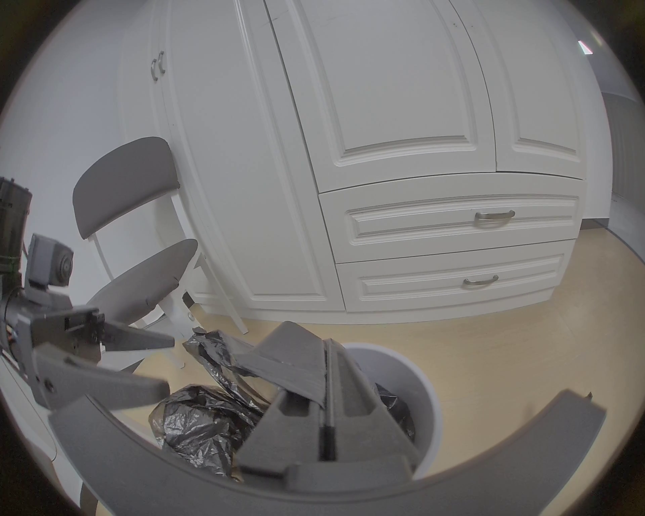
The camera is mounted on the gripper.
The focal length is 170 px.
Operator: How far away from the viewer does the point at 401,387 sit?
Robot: 22.2 centimeters
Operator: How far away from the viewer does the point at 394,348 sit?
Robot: 46.3 centimeters
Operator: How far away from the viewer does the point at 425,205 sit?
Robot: 32.7 centimeters
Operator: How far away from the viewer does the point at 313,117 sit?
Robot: 28.7 centimeters
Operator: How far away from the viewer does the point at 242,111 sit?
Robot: 29.9 centimeters
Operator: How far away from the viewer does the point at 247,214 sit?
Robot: 43.8 centimeters
